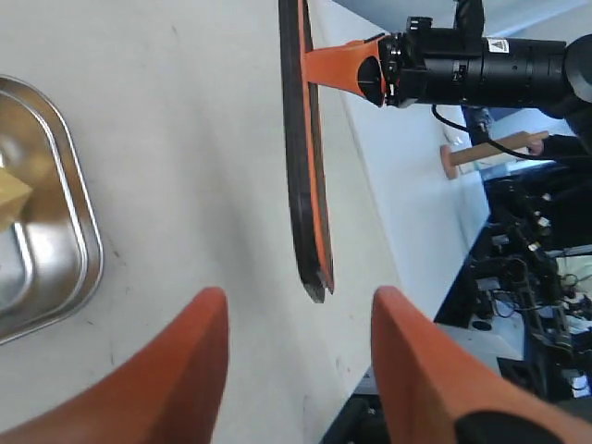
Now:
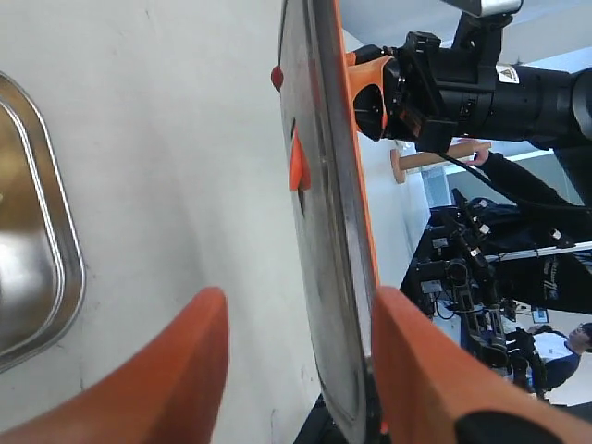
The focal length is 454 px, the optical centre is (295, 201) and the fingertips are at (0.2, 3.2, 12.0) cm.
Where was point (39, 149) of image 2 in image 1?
[63, 149]
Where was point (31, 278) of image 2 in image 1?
[60, 260]
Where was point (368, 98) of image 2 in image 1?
[370, 69]
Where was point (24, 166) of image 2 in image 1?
[52, 164]
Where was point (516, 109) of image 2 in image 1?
[507, 75]
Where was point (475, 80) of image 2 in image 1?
[463, 50]
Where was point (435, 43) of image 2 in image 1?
[427, 22]
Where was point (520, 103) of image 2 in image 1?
[509, 69]
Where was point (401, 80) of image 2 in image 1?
[397, 52]
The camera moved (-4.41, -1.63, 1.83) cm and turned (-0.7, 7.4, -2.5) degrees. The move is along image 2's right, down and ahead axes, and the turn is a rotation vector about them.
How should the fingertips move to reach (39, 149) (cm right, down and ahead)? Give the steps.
In image 1: (63, 149)
Lens distortion: small
Without the rotation = (63, 149) rotated by (0.7, -7.4, 2.5) degrees = (-14, 127)
Parallax in x = -14 − 39 = -53 px
Pixels from centre = -14 − 295 = -309 px
Depth = (focal length × move right − pixels from centre × move ahead) ÷ parallax = (454 × (-4.41) − (-309) × 1.83) ÷ (-53) = (-2002.14 − (-565.47)) ÷ (-53) = -1436.67 ÷ (-53) = 27.1 cm
Right of the camera ≈ -15.0 cm
Down from the camera ≈ -3.1 cm
Offset = (right, down, depth) − fingertips = (-15.0, -3.1, 27.1) − (0.2, 3.2, 12.0) = (-15.2, -6.3, 15.1) cm
Between the fingers? no
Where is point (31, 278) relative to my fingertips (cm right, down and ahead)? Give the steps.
In image 1: (60, 260)
Lens distortion: small
Without the rotation = (60, 260) rotated by (0.7, -7.4, 2.5) degrees = (-22, 246)
Parallax in x = -22 − 31 = -53 px
Pixels from centre = -22 − 295 = -317 px
Depth = (focal length × move right − pixels from centre × move ahead) ÷ parallax = (454 × (-4.41) − (-317) × 1.83) ÷ (-53) = (-2002.14 − (-580.11)) ÷ (-53) = -1422.03 ÷ (-53) = 26.8 cm
Right of the camera ≈ -15.3 cm
Down from the camera ≈ 4.5 cm
Offset = (right, down, depth) − fingertips = (-15.3, 4.5, 26.8) − (0.2, 3.2, 12.0) = (-15.5, 1.3, 14.8) cm
Between the fingers? no
